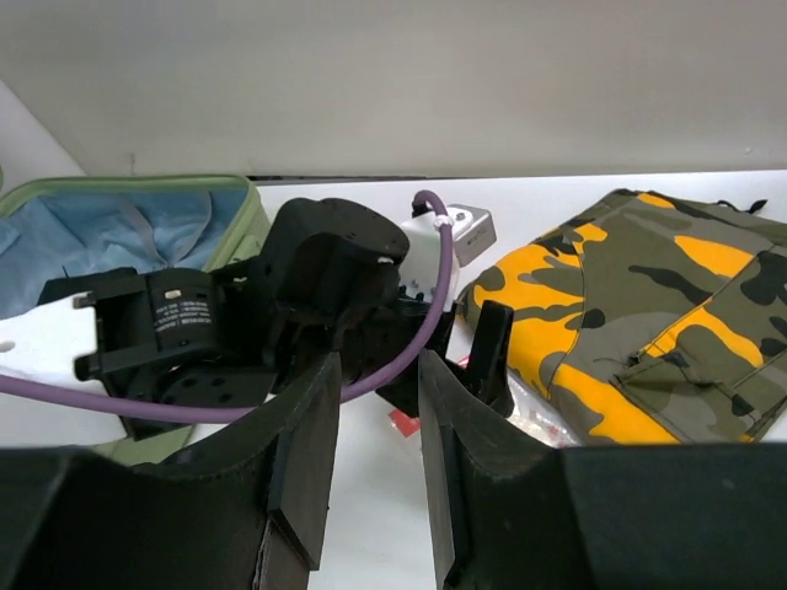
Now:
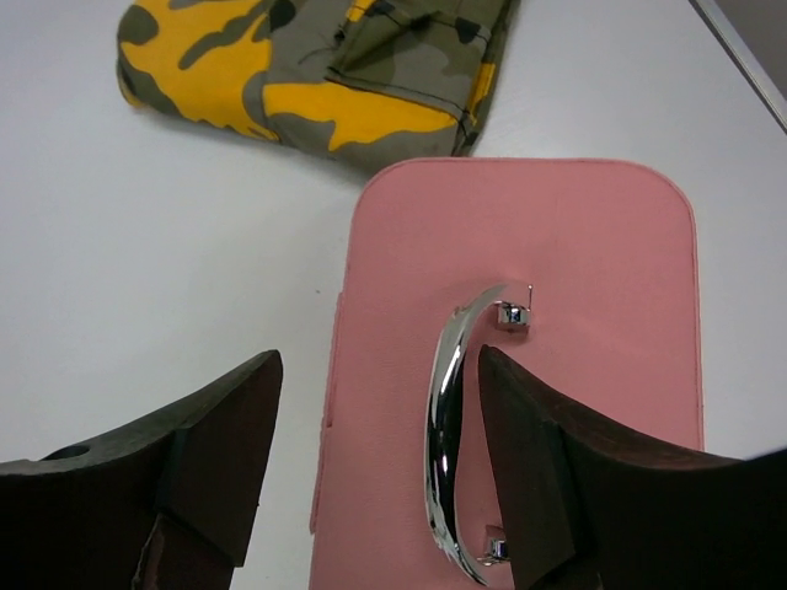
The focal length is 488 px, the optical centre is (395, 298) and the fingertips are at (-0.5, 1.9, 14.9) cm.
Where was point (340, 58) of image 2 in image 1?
[627, 374]
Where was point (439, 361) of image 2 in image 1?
out of view
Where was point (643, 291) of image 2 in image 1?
out of view
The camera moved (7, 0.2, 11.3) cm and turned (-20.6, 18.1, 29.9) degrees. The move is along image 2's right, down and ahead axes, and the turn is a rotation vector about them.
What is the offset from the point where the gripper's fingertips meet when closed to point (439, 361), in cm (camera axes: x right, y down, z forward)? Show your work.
Match in image 1: out of view, so can't triangulate
Estimated depth ≈ 13.5 cm
Right of the camera = (x - centre x) · depth / focal length = (439 - 395) · 13.5 / 488 = 1.2 cm
Down from the camera = (y - centre y) · depth / focal length = (361 - 298) · 13.5 / 488 = 1.7 cm
From the fingertips = (right, down, depth) - fingertips = (1.2, 1.7, 13.5) - (-0.5, 1.9, 14.9) = (1.7, -0.2, -1.4) cm
Would the fingertips close on that exact spot? maybe
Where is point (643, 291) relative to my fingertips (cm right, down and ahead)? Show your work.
Match in image 1: out of view, so can't triangulate
Estimated depth ≈ 15.4 cm
Right of the camera = (x - centre x) · depth / focal length = (643 - 395) · 15.4 / 488 = 7.8 cm
Down from the camera = (y - centre y) · depth / focal length = (291 - 298) · 15.4 / 488 = -0.2 cm
From the fingertips = (right, down, depth) - fingertips = (7.8, -0.2, 15.4) - (-0.5, 1.9, 14.9) = (8.3, -2.1, 0.5) cm
Would the fingertips close on that exact spot? no
